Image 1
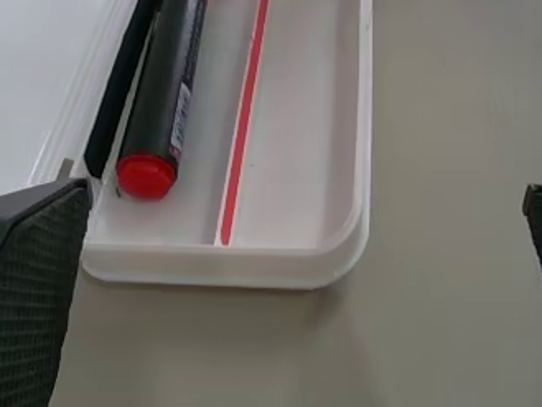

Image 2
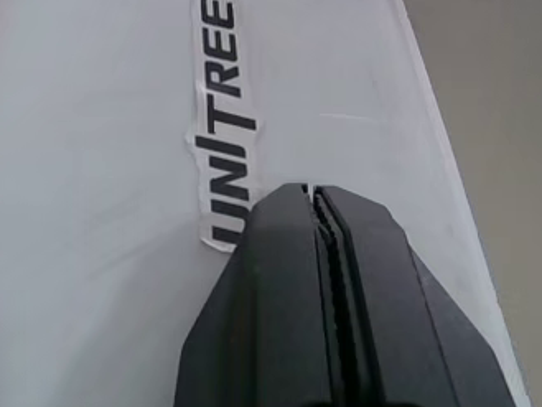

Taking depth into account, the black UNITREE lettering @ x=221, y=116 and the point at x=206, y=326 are 52 mm apart.
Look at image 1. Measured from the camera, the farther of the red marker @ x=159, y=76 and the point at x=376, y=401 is the red marker @ x=159, y=76.
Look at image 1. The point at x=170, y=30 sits 236 mm from the camera.
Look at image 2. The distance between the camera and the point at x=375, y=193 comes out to 117 mm.
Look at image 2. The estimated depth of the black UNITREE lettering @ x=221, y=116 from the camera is 120 mm.
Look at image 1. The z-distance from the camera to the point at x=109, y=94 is 226 mm.
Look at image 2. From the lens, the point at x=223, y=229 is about 107 mm away.
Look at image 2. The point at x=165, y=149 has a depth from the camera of 115 mm.
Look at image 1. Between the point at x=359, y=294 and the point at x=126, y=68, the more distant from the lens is the point at x=126, y=68.
